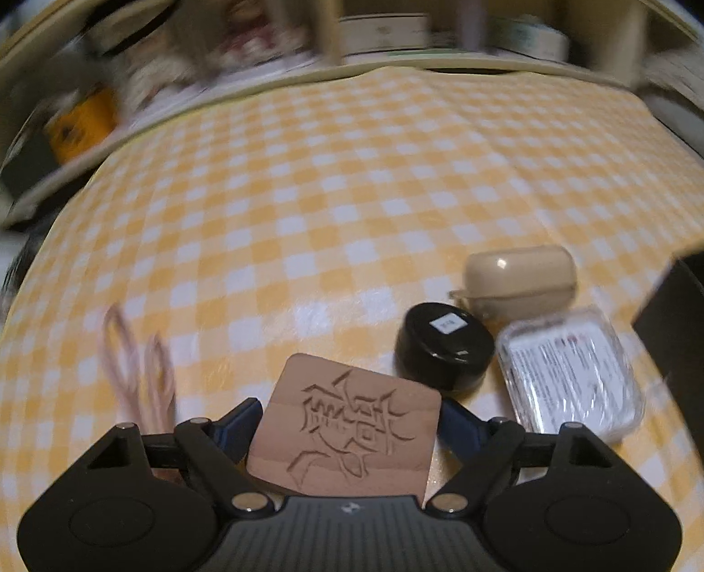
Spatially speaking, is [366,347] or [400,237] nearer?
[366,347]

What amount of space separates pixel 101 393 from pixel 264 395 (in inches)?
4.29

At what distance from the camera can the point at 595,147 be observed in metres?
0.308

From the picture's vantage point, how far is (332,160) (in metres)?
0.285

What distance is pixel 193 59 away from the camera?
425 millimetres

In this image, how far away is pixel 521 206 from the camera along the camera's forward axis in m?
0.242

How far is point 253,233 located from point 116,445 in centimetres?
18.0

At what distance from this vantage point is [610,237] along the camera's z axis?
0.222 m

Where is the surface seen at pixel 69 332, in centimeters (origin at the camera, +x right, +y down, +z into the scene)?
(-21.0, 2.8, 18.6)

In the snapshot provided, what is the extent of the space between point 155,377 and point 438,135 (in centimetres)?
31.4

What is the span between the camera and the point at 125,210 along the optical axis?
27.4cm

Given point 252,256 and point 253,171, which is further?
point 253,171

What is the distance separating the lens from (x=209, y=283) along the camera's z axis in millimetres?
207

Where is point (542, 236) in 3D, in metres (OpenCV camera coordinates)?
(0.140, -0.040, 0.222)

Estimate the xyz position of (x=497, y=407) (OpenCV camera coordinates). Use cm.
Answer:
(7.3, 5.9, 15.0)

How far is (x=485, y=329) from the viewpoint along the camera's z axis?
0.503 ft

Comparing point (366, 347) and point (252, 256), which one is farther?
point (252, 256)

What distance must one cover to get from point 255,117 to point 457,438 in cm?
38.6

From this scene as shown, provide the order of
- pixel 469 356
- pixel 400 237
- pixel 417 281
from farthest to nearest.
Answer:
pixel 400 237
pixel 417 281
pixel 469 356

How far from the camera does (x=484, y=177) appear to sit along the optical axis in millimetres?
265

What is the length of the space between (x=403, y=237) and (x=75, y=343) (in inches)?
9.63

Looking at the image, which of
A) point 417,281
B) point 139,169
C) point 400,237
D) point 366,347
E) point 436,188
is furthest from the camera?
point 139,169

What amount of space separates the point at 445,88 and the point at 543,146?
0.157 metres
